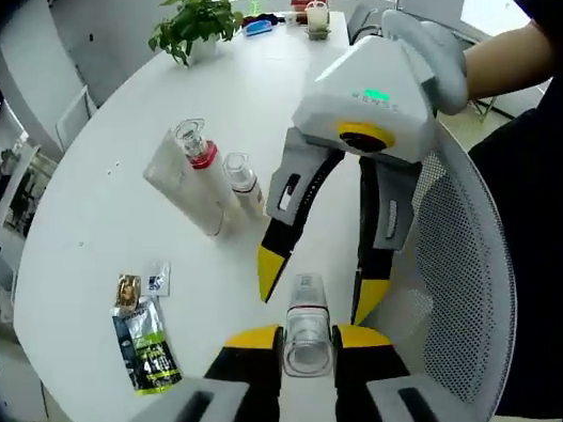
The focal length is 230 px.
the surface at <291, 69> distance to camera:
59.7 cm.
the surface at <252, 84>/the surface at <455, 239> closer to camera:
The surface at <455, 239>.
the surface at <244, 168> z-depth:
25.6 cm.
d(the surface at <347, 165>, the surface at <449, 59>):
32.8 cm.
